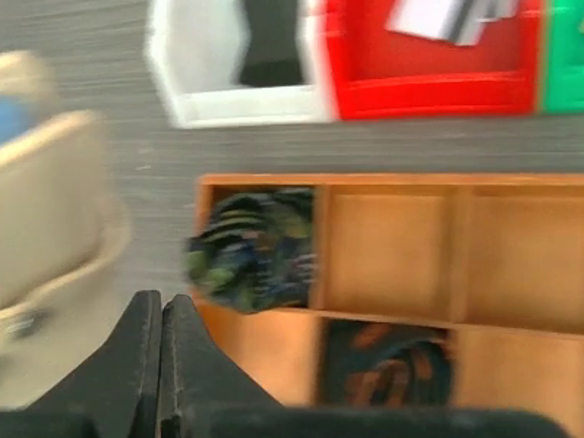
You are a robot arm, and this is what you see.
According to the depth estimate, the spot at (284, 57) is 19.0 inches from the camera.
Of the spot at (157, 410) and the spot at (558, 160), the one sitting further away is the spot at (558, 160).
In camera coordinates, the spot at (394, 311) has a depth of 17.2 inches.
